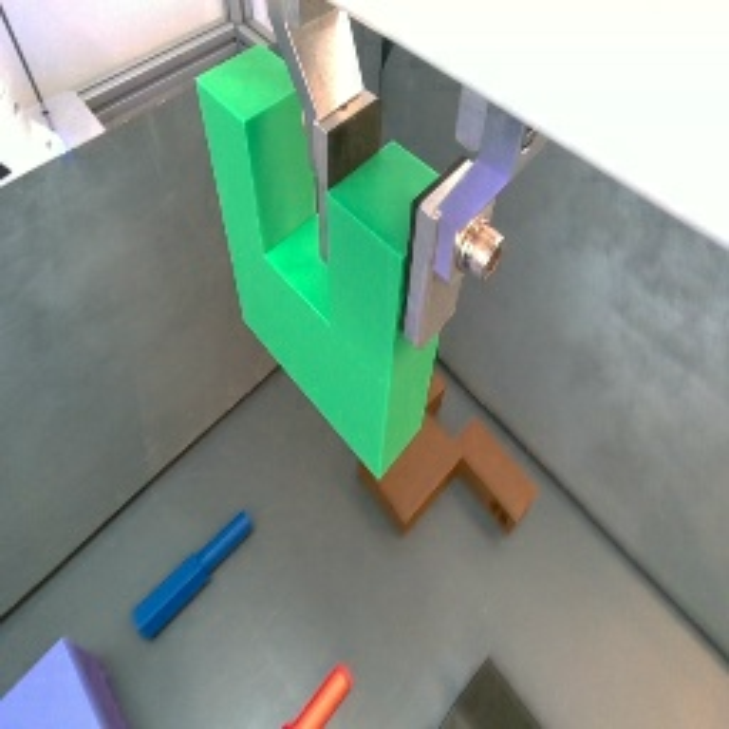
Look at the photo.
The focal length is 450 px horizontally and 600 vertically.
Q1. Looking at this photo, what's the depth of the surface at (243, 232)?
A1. Approximately 8.0 inches

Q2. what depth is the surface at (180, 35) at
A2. Approximately 30.7 inches

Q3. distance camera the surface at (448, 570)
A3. Approximately 14.7 inches

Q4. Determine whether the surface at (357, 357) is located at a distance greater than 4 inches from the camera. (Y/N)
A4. Y

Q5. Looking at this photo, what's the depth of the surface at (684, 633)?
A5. Approximately 14.0 inches

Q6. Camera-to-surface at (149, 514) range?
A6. Approximately 15.3 inches

